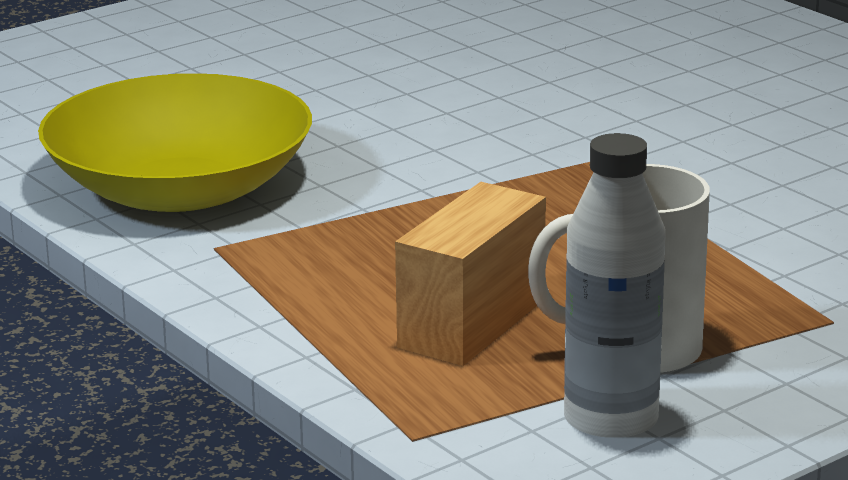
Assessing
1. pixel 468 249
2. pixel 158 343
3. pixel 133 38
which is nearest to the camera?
pixel 468 249

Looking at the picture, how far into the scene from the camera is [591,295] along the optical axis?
3.925 feet

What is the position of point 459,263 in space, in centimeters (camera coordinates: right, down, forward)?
(2.0, 1.3, 127.5)

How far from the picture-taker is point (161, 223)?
4.880ft

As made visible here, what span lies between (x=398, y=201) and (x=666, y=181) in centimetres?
26.1

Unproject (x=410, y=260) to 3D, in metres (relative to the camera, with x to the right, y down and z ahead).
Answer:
(-0.008, 0.012, 1.293)

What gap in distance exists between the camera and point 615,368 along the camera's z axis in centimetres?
121.1

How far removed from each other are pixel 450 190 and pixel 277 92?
0.483 ft

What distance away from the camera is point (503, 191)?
1355 millimetres

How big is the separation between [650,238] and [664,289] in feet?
0.295

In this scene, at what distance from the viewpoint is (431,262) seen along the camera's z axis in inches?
50.61

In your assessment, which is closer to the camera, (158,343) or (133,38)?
(158,343)

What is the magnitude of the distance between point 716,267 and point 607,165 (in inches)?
10.37

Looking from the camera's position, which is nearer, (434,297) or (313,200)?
(434,297)

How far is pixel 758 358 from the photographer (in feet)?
4.295

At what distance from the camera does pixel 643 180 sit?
1.188 metres

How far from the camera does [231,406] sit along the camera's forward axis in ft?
9.492
